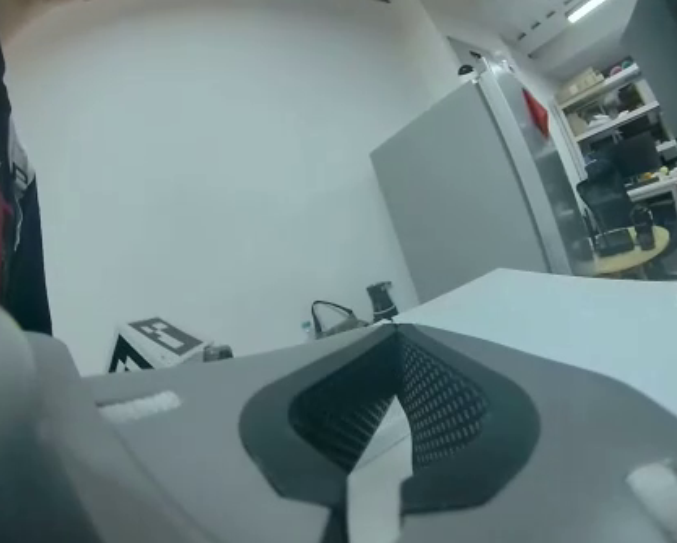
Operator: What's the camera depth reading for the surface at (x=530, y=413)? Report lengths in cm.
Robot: It's 4.8 centimetres away.
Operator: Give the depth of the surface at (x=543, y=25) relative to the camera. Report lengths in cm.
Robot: Estimated at 114.9 centimetres.
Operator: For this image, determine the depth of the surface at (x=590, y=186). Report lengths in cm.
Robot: About 108.7 centimetres from the camera.
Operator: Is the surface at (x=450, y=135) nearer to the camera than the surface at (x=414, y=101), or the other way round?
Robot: I'd say the surface at (x=450, y=135).
